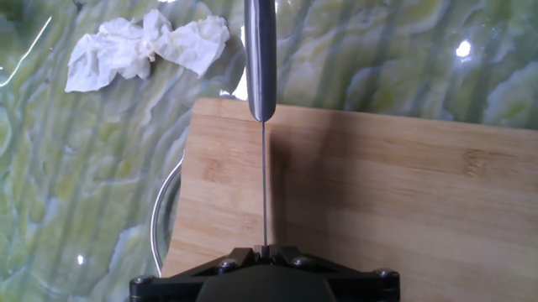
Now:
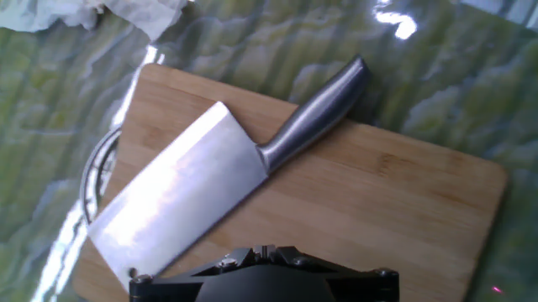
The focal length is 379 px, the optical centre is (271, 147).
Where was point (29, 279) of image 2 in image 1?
out of view
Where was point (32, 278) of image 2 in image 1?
out of view
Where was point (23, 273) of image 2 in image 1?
out of view
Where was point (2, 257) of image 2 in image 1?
out of view
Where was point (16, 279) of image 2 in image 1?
out of view
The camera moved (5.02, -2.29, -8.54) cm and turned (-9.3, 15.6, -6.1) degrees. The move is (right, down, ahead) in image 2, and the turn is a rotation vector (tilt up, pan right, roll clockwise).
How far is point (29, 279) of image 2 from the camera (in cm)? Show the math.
Match in image 1: out of view, so can't triangulate
Estimated depth ≈ 43.5 cm
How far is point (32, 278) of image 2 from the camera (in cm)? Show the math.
Match in image 1: out of view, so can't triangulate
Estimated depth ≈ 43.4 cm
